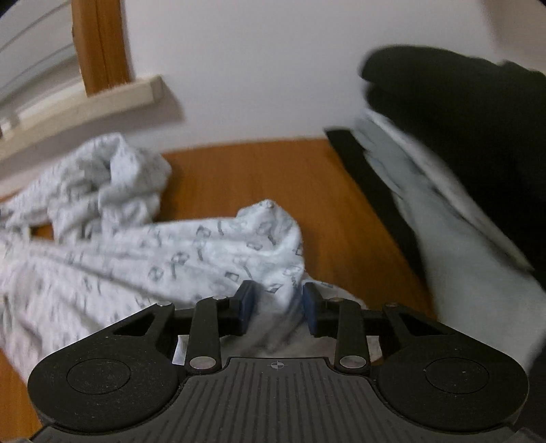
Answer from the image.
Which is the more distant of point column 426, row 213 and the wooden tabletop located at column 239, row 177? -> the wooden tabletop located at column 239, row 177
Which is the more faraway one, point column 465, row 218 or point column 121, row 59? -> point column 121, row 59
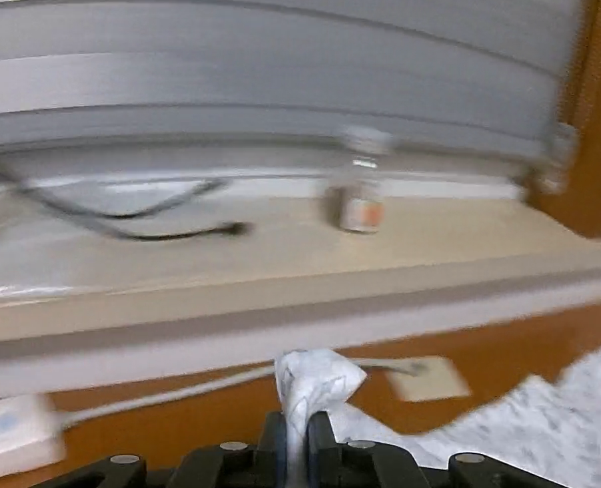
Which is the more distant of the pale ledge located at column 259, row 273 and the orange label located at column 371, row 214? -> the orange label
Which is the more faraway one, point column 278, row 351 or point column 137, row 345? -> point column 278, row 351
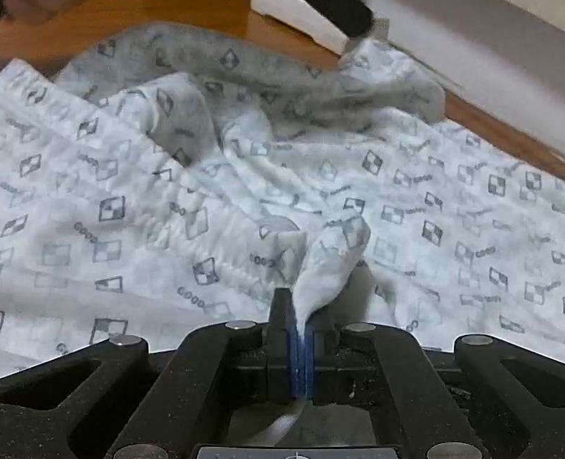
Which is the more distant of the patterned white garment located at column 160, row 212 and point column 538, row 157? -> point column 538, row 157
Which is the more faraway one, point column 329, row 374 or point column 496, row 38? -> point column 496, row 38
